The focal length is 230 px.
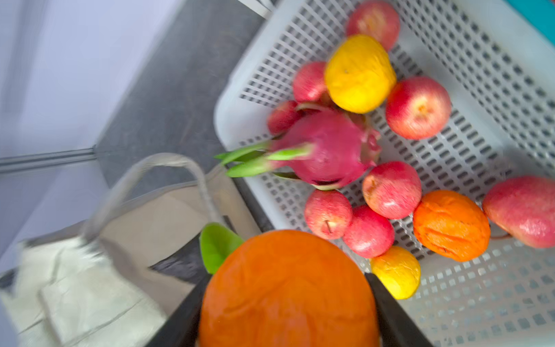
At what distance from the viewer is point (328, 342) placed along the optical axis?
63mm

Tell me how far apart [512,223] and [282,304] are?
241 mm

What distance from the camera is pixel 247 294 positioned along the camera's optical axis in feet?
0.228

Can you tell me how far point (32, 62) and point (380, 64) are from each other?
628 millimetres

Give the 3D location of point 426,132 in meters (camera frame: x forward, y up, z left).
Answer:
(0.220, 0.039, -0.148)

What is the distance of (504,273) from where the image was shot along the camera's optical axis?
0.217m

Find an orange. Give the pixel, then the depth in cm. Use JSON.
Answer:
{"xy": [287, 300], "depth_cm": 6.7}

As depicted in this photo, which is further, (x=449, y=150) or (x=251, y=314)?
(x=449, y=150)

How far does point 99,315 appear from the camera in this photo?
338 millimetres

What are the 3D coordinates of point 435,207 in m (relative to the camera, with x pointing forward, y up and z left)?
(0.229, -0.032, -0.161)

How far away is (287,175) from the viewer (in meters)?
0.305

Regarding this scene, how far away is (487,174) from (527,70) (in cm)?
12.9

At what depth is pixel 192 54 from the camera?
17.66 inches

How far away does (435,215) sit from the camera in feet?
0.749

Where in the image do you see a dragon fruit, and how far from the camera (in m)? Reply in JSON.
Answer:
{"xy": [325, 150], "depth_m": 0.237}

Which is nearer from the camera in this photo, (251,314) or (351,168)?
(251,314)

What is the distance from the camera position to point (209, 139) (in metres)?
0.468

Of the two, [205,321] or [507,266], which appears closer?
[205,321]

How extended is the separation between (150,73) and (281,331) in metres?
0.610
